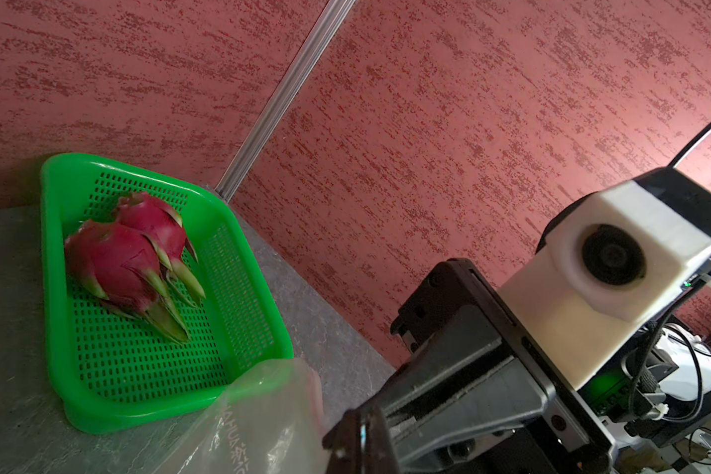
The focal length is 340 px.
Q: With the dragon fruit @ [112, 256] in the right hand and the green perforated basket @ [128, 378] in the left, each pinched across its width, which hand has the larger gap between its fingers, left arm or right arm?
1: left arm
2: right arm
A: 1: left arm
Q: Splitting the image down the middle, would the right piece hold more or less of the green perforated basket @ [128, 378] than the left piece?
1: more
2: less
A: 2: less
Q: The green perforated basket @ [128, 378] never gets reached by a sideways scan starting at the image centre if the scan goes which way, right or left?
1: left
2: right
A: 2: right
